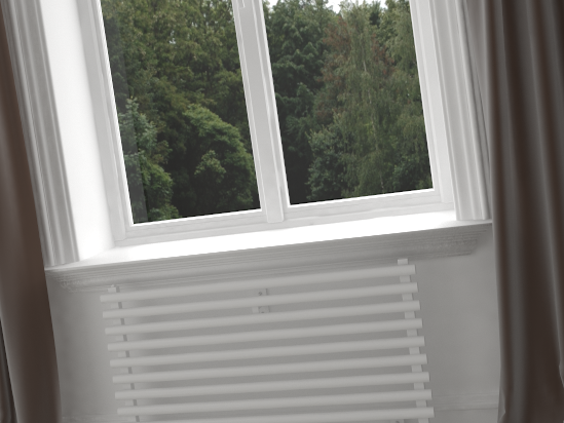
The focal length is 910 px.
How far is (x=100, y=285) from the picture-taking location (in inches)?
105

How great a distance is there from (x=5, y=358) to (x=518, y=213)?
1.51m

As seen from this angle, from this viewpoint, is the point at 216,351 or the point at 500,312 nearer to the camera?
the point at 500,312

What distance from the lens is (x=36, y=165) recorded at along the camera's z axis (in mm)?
2675

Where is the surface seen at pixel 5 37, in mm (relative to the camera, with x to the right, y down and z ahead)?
(-791, -500, 2547)

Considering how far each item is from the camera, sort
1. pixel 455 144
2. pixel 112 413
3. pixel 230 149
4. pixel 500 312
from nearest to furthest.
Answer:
pixel 500 312
pixel 455 144
pixel 112 413
pixel 230 149

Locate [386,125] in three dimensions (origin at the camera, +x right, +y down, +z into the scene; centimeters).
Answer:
(32, -26, 283)

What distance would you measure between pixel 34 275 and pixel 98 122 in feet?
2.06

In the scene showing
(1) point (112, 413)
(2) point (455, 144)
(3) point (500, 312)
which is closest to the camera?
(3) point (500, 312)

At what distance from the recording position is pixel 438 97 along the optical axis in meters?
2.76

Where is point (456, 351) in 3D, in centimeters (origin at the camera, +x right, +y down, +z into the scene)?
(47, 38, 251)

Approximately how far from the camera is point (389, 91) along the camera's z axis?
9.24ft

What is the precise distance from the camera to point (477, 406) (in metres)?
2.51

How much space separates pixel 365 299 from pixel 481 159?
19.2 inches

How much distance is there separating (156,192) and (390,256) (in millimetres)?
890

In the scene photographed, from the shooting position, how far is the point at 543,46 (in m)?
2.22

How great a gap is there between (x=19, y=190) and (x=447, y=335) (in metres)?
1.26

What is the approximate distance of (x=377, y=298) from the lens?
8.32ft

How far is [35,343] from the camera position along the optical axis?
8.50 ft

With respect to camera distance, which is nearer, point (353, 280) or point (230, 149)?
point (353, 280)

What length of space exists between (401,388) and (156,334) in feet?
2.35

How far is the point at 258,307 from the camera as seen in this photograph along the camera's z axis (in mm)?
2516
